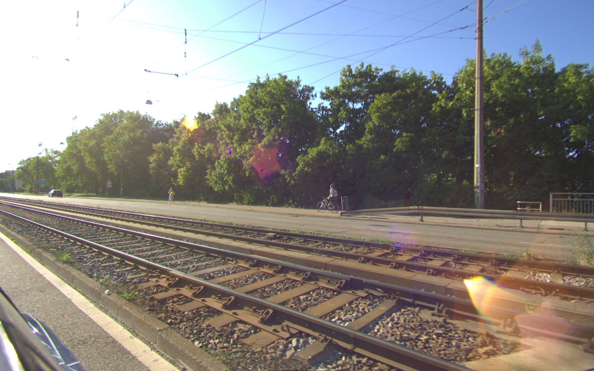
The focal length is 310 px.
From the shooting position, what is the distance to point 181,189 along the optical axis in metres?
38.8

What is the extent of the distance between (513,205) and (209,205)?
29476 mm

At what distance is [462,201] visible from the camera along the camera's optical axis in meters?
17.8

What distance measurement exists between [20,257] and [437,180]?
1996 cm

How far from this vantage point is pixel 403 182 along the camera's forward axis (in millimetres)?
20145

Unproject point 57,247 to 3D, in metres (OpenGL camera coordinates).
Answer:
(-6.95, -1.81, -9.13)

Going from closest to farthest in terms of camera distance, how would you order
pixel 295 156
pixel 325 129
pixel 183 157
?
pixel 325 129 → pixel 295 156 → pixel 183 157

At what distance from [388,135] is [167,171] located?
33353 mm

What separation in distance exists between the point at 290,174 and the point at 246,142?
26.7ft

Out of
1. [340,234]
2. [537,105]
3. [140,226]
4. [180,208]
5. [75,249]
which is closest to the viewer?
[75,249]

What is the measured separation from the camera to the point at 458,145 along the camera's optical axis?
1876 centimetres

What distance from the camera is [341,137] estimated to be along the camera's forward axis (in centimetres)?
2429

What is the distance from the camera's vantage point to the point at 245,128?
106 feet

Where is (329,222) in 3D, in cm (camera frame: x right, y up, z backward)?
(218, -216, -1787)

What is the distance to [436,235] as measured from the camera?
39.3ft

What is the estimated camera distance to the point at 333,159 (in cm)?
2190

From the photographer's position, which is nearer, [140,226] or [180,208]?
[140,226]

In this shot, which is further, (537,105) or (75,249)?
(537,105)

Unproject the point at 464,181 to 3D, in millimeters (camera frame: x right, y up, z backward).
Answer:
(10721, 197, -19188)

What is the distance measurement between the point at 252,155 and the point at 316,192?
7428mm

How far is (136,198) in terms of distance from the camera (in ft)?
180

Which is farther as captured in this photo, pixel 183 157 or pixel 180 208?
pixel 183 157

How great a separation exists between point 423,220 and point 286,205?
494 inches
